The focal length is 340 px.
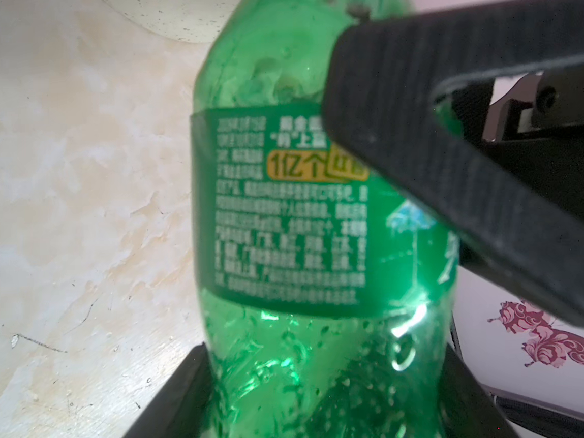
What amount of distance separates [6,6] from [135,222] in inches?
6.73

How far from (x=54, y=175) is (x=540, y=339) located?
0.741 metres

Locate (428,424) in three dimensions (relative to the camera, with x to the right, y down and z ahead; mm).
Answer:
(26, 36, 69)

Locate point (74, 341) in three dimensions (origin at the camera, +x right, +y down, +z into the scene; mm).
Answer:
(-158, 81, 275)

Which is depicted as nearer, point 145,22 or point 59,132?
point 59,132

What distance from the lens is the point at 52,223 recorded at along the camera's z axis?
0.863ft

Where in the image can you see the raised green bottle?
(286,208)

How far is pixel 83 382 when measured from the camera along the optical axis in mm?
280

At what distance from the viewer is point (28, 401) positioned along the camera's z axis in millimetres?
260

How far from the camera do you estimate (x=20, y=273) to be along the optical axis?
0.253 m

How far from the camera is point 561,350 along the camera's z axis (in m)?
0.588

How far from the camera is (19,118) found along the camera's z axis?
0.811 feet

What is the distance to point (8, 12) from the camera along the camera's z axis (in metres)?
0.240

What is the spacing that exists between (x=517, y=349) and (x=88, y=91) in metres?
0.763

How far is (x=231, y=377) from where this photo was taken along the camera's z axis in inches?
2.70

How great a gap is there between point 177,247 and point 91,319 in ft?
0.264

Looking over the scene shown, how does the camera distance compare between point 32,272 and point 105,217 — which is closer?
point 32,272

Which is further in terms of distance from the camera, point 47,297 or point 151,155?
point 151,155
